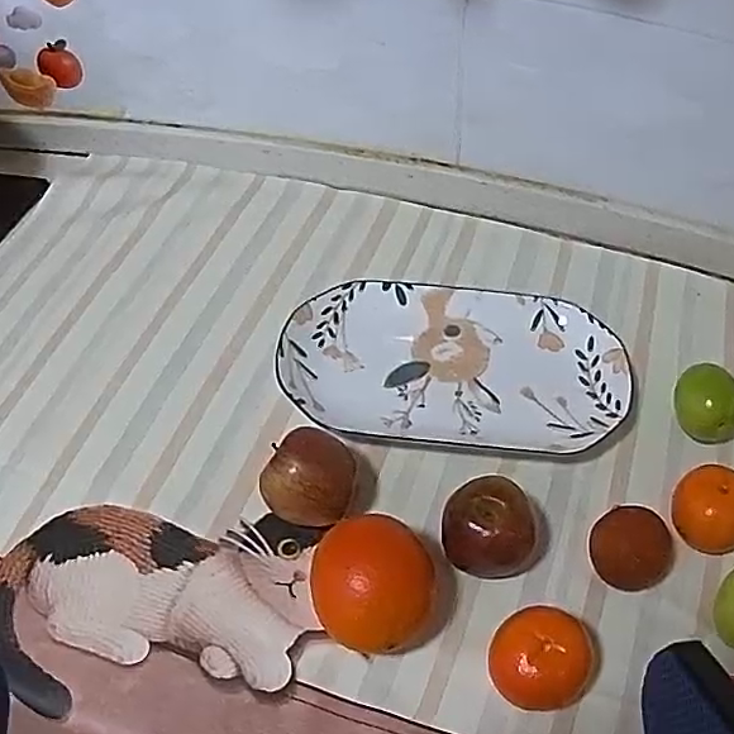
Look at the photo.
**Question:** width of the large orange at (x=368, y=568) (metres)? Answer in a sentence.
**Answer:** In reality, the large orange at (x=368, y=568) is 0.076m wide.

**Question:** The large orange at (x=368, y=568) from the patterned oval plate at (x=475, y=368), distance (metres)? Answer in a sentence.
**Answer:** In the real scene, the large orange at (x=368, y=568) and the patterned oval plate at (x=475, y=368) are separated by 0.225m, point to point.

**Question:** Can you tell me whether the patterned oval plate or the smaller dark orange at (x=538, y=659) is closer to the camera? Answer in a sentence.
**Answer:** Measured from the camera, the closer of the patterned oval plate and the smaller dark orange at (x=538, y=659) is the smaller dark orange.

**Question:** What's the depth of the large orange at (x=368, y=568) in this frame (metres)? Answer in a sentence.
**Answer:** The large orange at (x=368, y=568) lies at roughly 0.451m from the camera.

